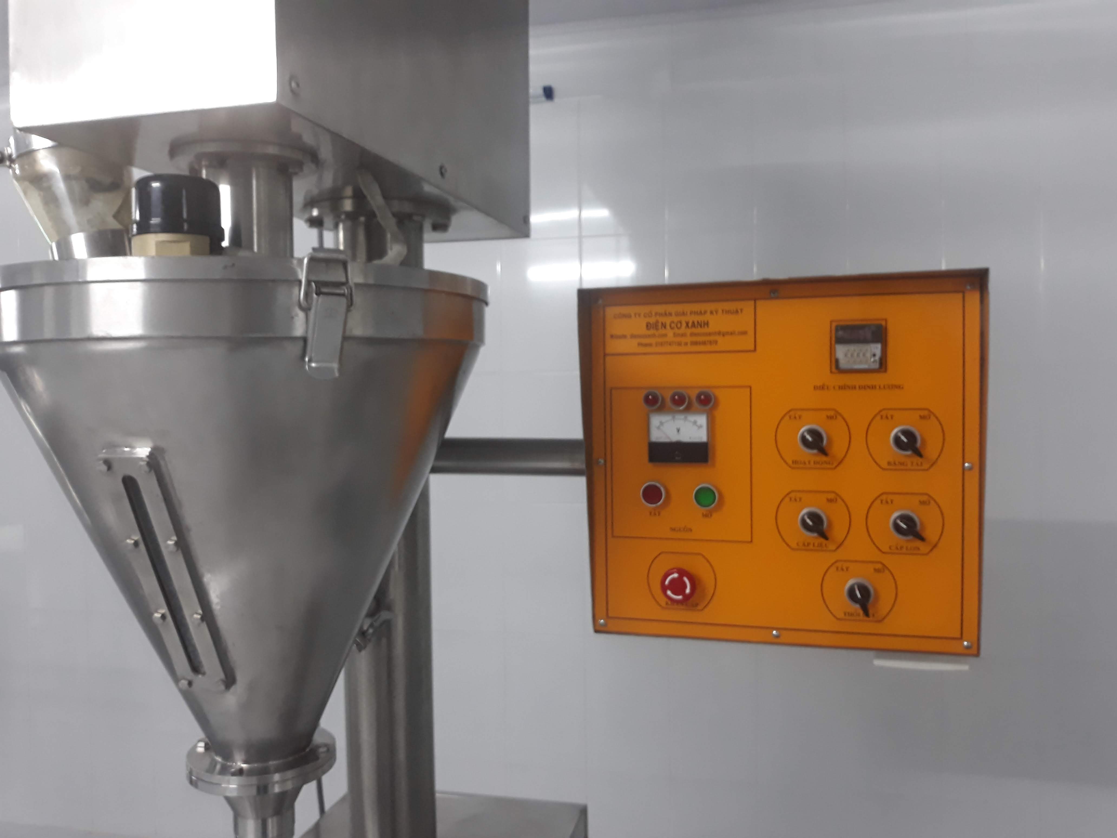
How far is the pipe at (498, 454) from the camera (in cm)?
113.1
